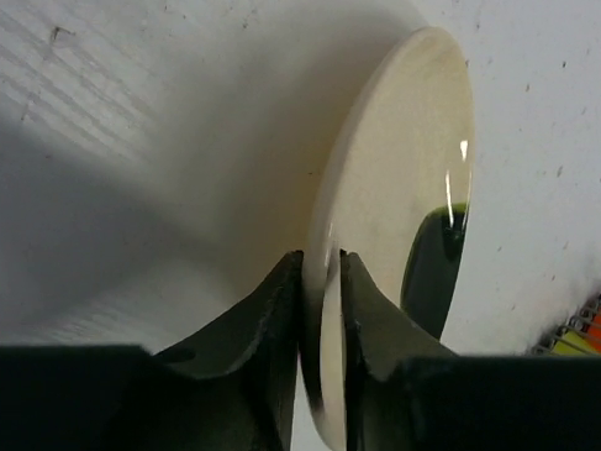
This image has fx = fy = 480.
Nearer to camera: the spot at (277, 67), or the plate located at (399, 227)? spot at (277, 67)
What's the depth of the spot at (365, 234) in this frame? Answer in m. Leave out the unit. 0.186
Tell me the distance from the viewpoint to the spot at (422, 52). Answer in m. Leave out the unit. 0.166
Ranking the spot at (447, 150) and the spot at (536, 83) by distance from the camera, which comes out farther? spot at (536, 83)
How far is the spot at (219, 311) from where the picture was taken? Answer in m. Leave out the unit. 0.165
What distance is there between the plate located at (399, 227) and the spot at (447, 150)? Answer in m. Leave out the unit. 0.040
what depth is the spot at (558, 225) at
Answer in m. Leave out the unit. 0.357
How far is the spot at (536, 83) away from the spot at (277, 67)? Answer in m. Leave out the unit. 0.184
